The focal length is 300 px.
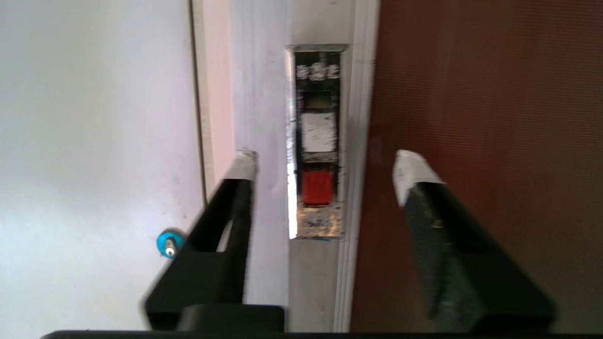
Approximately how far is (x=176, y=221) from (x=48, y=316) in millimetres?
322

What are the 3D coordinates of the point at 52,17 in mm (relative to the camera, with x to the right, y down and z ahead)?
(-310, -190, 375)

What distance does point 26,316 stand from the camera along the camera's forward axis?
53.1 centimetres

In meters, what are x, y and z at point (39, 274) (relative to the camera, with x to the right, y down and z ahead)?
(-0.437, 0.175, 0.502)

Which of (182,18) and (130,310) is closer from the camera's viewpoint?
(182,18)

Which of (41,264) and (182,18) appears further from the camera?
(41,264)

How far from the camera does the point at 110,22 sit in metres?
0.371

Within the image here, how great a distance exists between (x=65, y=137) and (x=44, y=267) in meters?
0.237

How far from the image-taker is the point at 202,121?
40.2 centimetres

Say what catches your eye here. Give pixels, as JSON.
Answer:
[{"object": "small red-marked latch", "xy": [317, 187]}]

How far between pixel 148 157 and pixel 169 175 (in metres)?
0.039

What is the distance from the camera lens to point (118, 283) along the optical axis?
494 millimetres

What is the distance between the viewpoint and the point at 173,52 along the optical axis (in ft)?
1.236

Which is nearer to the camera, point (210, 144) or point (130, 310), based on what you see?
point (210, 144)

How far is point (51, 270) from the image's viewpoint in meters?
0.498

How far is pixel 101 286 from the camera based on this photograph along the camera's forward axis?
0.499 m

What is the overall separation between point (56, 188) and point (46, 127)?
0.303ft

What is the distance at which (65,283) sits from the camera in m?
0.503
